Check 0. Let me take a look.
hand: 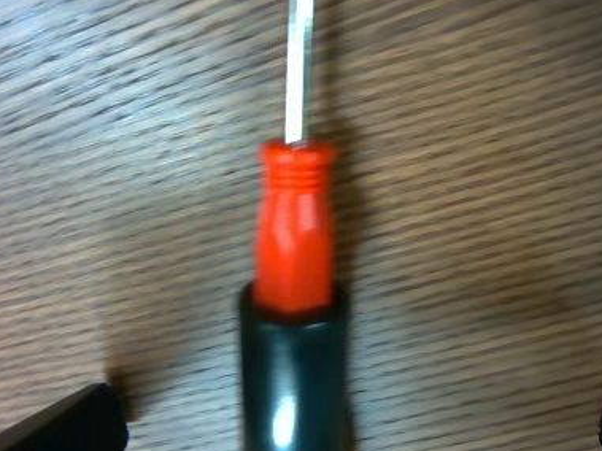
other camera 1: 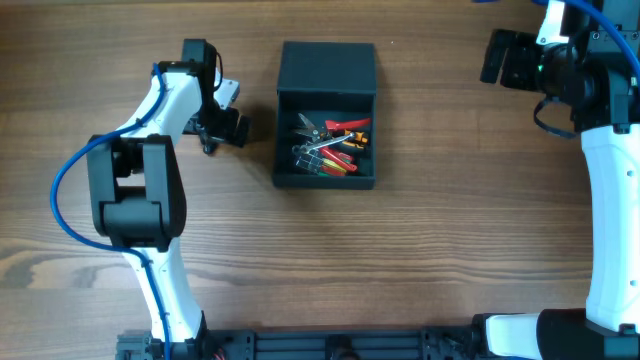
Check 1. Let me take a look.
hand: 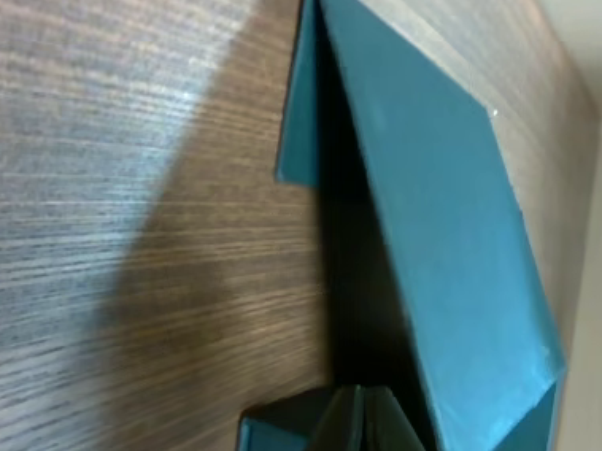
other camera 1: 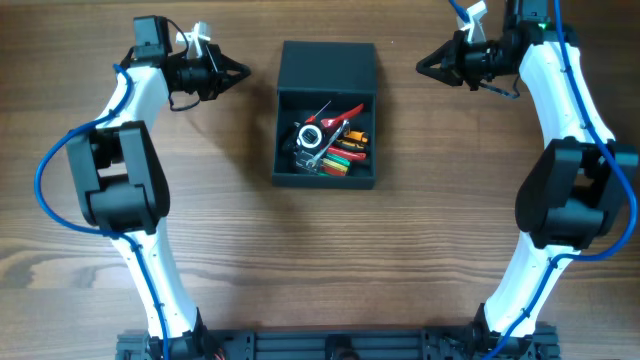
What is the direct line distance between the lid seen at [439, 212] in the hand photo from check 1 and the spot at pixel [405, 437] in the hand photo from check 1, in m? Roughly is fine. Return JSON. {"result_m": 0.14}
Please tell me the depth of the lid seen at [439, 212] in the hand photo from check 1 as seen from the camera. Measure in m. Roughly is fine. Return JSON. {"result_m": 0.20}
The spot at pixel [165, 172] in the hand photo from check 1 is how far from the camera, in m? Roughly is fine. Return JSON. {"result_m": 0.15}
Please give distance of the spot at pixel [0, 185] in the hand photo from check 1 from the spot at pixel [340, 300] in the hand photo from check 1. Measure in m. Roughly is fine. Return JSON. {"result_m": 0.15}
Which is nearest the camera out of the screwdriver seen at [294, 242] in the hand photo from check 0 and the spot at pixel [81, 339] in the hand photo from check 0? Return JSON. {"result": "screwdriver seen at [294, 242] in the hand photo from check 0"}
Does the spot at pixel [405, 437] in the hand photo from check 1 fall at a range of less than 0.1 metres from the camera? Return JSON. {"result": true}
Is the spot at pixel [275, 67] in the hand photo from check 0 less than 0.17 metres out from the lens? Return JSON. {"result": true}
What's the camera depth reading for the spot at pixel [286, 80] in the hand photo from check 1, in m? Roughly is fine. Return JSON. {"result_m": 0.19}
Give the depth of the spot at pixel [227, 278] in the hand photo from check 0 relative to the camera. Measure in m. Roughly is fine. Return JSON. {"result_m": 0.09}
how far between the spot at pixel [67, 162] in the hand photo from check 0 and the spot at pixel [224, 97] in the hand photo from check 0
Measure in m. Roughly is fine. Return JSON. {"result_m": 0.03}
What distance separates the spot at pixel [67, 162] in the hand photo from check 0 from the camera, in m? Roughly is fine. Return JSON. {"result_m": 0.09}
